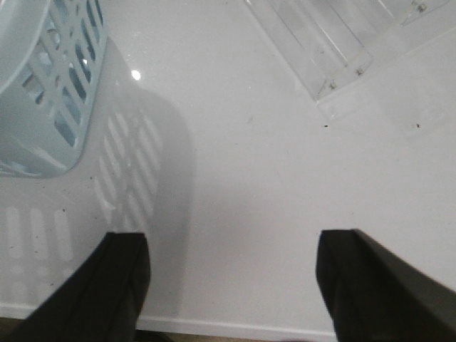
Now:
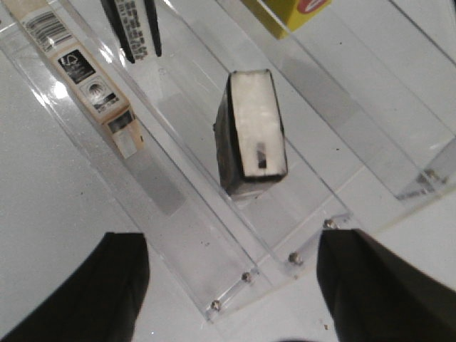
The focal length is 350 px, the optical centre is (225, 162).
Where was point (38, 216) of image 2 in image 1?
[189, 13]
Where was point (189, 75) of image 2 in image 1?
out of view
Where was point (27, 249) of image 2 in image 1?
[180, 33]
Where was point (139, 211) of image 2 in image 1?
[266, 22]
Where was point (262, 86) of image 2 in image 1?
out of view
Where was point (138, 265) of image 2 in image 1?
on the gripper
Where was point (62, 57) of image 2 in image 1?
out of view
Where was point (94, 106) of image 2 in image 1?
out of view
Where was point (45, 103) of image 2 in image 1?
out of view
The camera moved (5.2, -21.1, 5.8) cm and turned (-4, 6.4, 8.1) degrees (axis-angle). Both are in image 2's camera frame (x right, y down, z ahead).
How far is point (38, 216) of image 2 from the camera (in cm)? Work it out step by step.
In image 1: (189, 13)
Lens distortion: small
Corrected for the turn = (189, 13) rotated by (4, -6.4, -8.1) degrees = (123, -11)
Disparity in y = -11 − 216 = -227 px
Pixels from centre = -11 − 162 = -173 px
Depth = (focal length × move down − pixels from centre × move ahead) ÷ disparity = (350 × (-21.1) − (-173) × 5.8) ÷ (-227) = (-7385 − (-1003.4)) ÷ (-227) = -6381.6 ÷ (-227) = 28.1 cm
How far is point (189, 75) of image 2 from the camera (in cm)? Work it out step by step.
In image 1: out of view, so can't triangulate
Depth by eye ≈ 33.1 cm
